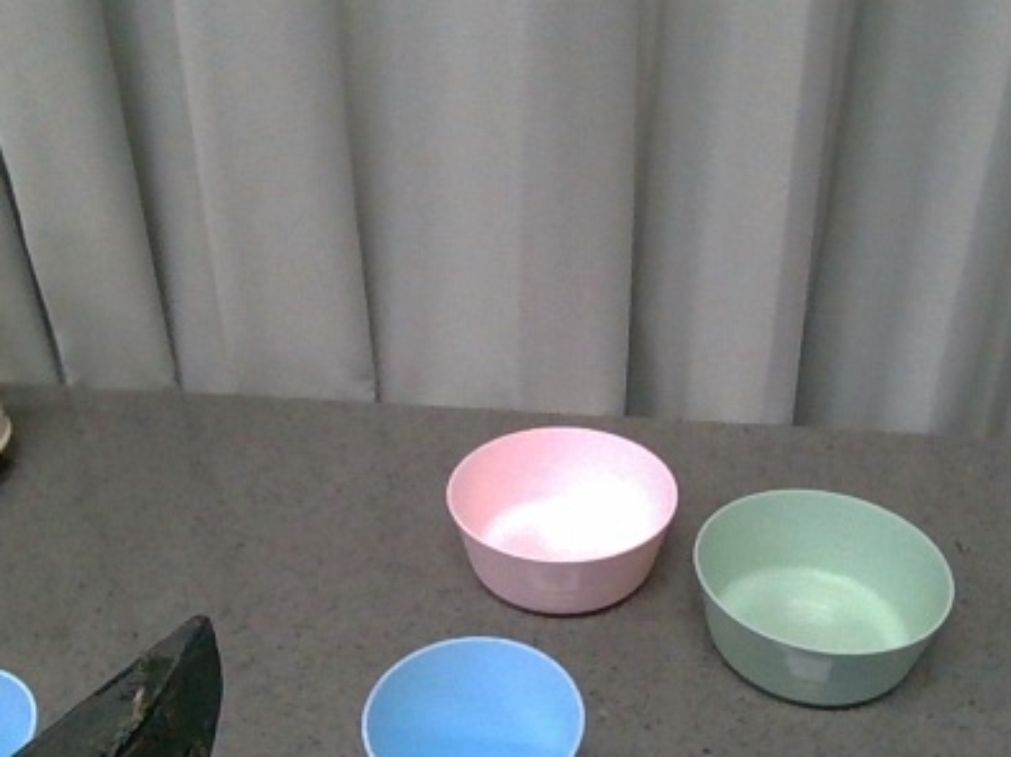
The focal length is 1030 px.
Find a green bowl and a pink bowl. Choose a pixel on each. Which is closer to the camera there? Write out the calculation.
Green bowl: at (827, 588), depth ≈ 52.8 cm
Pink bowl: at (560, 511), depth ≈ 58.6 cm
Compare the depths: 52.8 < 58.6
Closer to the camera: green bowl
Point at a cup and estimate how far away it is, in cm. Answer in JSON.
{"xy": [473, 724], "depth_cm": 40.1}
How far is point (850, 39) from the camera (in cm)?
58.5
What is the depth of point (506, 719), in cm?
39.9
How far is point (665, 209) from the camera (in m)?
0.640
